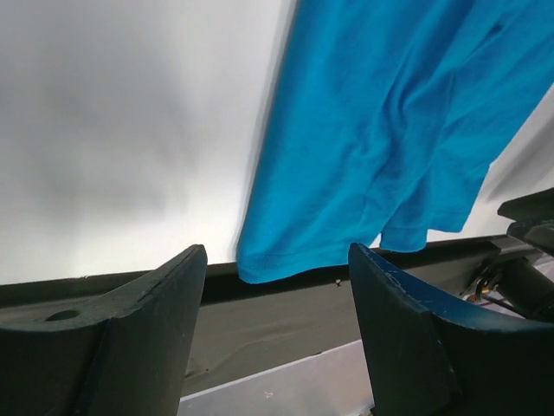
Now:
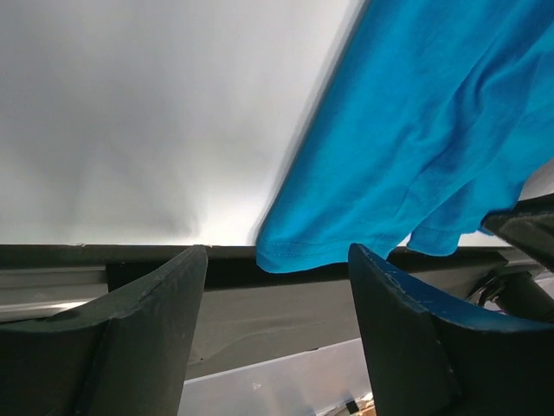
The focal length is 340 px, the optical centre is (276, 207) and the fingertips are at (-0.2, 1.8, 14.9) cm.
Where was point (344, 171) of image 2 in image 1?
[299, 188]
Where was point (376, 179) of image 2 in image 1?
[331, 192]
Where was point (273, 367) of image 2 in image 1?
[281, 375]
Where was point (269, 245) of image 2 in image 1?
[247, 259]
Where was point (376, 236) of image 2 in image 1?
[347, 240]
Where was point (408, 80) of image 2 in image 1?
[336, 109]
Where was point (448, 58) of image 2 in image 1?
[365, 88]
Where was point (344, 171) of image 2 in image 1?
[300, 188]
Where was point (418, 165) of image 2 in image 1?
[370, 174]
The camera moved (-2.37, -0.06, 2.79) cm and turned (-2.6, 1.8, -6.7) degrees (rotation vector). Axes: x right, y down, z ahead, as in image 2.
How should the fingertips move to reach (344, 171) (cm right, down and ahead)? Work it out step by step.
Match in image 1: (299, 188)
Lens distortion: small
With the camera's turn undone = (299, 188) rotated by (2.6, -1.8, 6.7) degrees = (291, 175)
Parallax in x = 291 - 344 = -53 px
Pixels from centre = 291 - 276 = 15 px
Depth = (focal length × move right - pixels from centre × move ahead) / parallax = (340 × (-2.37) - 15 × 2.79) / (-53) = (-805.8 - 41.85) / (-53) = -847.65 / (-53) = 16.0 cm
Right of the camera = (x - centre x) × depth / focal length = (344 - 276) × 16.0 / 340 = 3.2 cm
Down from the camera = (y - centre y) × depth / focal length = (171 - 207) × 16.0 / 340 = -1.7 cm
From the fingertips = (right, down, depth) - fingertips = (3.2, -1.7, 16.0) - (-0.2, 1.8, 14.9) = (3.4, -3.5, 1.1) cm
Between the fingers? no
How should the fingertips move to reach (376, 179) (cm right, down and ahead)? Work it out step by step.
Match in image 1: (331, 192)
Lens distortion: small
With the camera's turn undone = (331, 192) rotated by (2.6, -1.8, 6.7) degrees = (323, 183)
Parallax in x = 323 - 376 = -53 px
Pixels from centre = 323 - 276 = 47 px
Depth = (focal length × move right - pixels from centre × move ahead) / parallax = (340 × (-2.37) - 47 × 2.79) / (-53) = (-805.8 - 131.13) / (-53) = -936.93 / (-53) = 17.7 cm
Right of the camera = (x - centre x) × depth / focal length = (376 - 276) × 17.7 / 340 = 5.2 cm
Down from the camera = (y - centre y) × depth / focal length = (179 - 207) × 17.7 / 340 = -1.5 cm
From the fingertips = (right, down, depth) - fingertips = (5.2, -1.5, 17.7) - (-0.2, 1.8, 14.9) = (5.4, -3.3, 2.8) cm
Between the fingers? no
